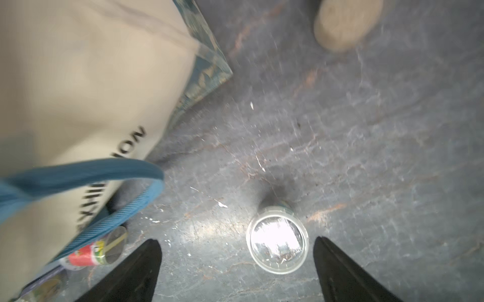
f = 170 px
From the end effector fingertips to the cream canvas bag @ (79, 78) it is 129 mm.
In the eye-in-hand camera, the up/down gap between the gripper's aim and the beige-topped round container @ (345, 23) is 121 mm up.
Moving straight along its axis, the tool tip reaches the level of the beige-topped round container @ (345, 23) after 165 mm.
The beige-topped round container @ (345, 23) is positioned to the gripper's right.
